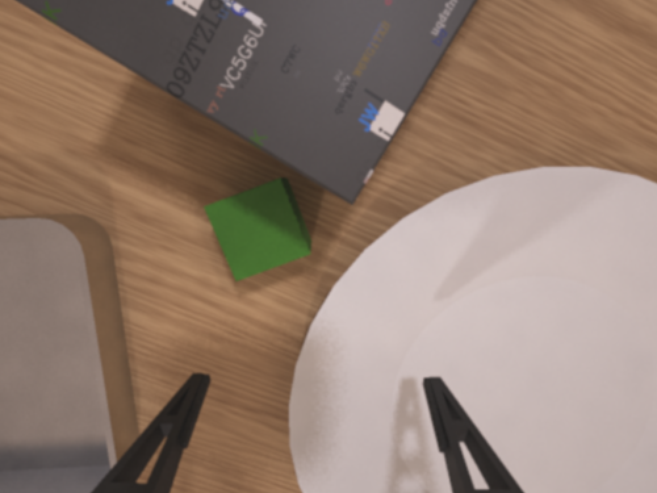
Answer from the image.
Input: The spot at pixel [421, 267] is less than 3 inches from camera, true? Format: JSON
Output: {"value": false}
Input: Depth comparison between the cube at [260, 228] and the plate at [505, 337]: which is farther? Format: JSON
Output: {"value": "plate"}
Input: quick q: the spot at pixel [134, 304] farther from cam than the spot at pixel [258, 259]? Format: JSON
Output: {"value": true}
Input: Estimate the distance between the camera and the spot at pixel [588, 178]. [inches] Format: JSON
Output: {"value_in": 5.5}
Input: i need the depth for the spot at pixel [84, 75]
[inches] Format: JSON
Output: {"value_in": 5.6}
